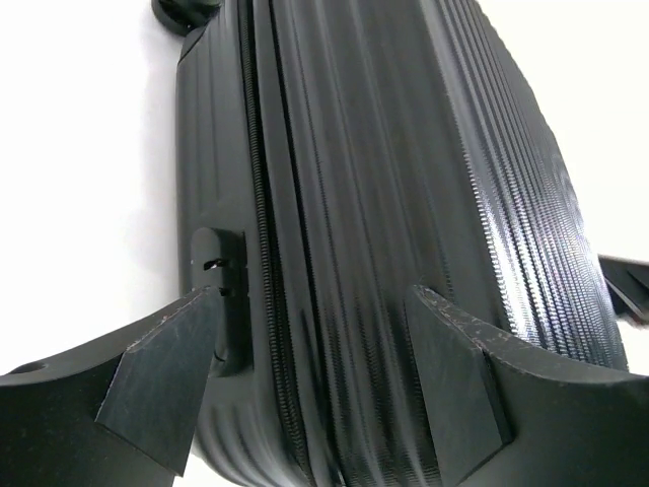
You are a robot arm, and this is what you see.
1. For this image, is the camera closer to the spot at (40, 72) or not, when compared with the spot at (406, 309)?
[A] No
[B] Yes
A
2. Which is nearer to the camera, would you say: the spot at (297, 281) or the spot at (116, 59)?
[A] the spot at (116, 59)
[B] the spot at (297, 281)
B
3. what is distance of the spot at (564, 370) to the camera
[A] 2.6 in
[B] 1.7 in
A
4. What's the range from the camera to the spot at (362, 327)?
[A] 6.3 in
[B] 19.0 in
[C] 10.9 in
A
5. Give me the depth of the spot at (579, 159).
[A] 19.2 in
[B] 12.8 in
[C] 28.8 in
C
6. Distance from the spot at (40, 72) to the spot at (406, 309)?
[A] 35.0 in
[B] 19.2 in
[C] 10.5 in
[D] 63.8 in
C
